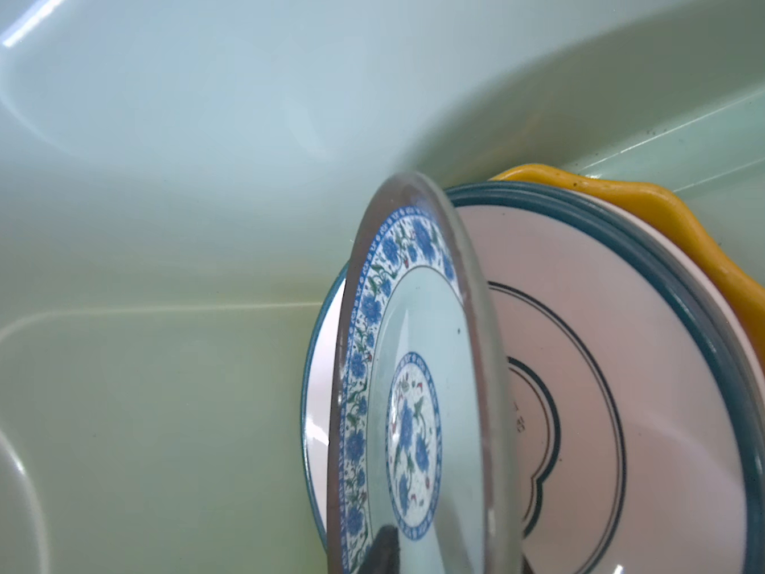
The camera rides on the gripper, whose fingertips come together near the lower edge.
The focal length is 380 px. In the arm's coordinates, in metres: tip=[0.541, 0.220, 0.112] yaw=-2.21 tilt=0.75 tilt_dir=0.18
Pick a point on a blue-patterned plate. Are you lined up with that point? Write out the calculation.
Blue-patterned plate: pixel (421, 442)
Going straight down, the gripper lands at: (517, 478)
Gap right in the picture ≈ -0.019 m
Gap up in the picture ≈ 0.017 m
Picture right, in the arm's axes = (cos(yaw), sin(yaw)) = (cos(-2.21), sin(-2.21)) = (-0.597, -0.803)
Picture up, in the arm's axes = (-sin(yaw), cos(yaw)) = (0.803, -0.597)
Move = gap right × picture right + gap up × picture up = -0.019 × (-0.597, -0.803) + 0.017 × (0.803, -0.597) = (0.025, 0.005) m
Target = tip + move = (0.541, 0.220) + (0.025, 0.005) = (0.566, 0.225) m
Distance to move = √(0.025² + 0.005²) = 0.025 m
Lined up (within 0.02 m)? 0.025 ≥ 0.02, so no
